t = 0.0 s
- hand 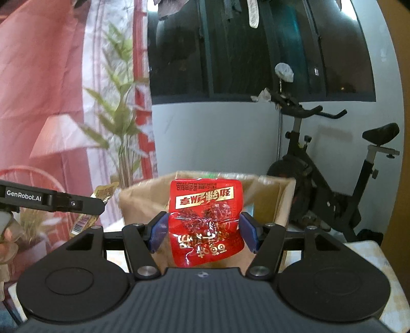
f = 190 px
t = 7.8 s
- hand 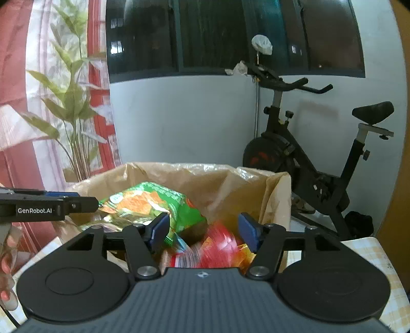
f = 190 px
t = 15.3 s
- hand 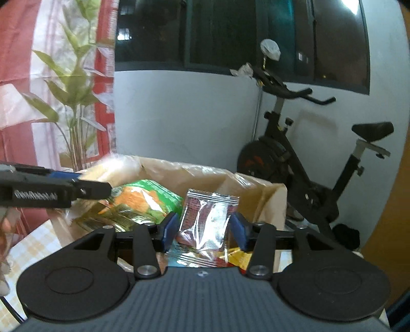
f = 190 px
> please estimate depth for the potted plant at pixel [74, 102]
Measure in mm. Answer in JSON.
{"value_mm": 520}
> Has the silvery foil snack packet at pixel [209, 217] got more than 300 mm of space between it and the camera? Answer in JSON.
{"value": false}
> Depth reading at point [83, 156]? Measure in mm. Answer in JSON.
{"value_mm": 614}
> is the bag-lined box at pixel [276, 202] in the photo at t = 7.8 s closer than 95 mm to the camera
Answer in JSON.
{"value": false}
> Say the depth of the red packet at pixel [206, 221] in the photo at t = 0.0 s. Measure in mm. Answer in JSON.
{"value_mm": 141}
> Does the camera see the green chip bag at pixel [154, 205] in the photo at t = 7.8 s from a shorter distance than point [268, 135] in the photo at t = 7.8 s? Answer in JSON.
{"value": true}
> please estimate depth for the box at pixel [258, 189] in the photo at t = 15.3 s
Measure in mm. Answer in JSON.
{"value_mm": 264}
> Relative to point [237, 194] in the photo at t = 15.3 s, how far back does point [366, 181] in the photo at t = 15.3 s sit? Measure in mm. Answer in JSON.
{"value_mm": 561}
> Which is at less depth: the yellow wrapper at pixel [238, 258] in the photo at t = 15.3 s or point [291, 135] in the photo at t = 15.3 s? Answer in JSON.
{"value": "yellow wrapper at pixel [238, 258] in the photo at t = 15.3 s"}
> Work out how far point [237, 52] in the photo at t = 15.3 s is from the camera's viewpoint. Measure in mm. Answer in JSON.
{"value_mm": 1386}
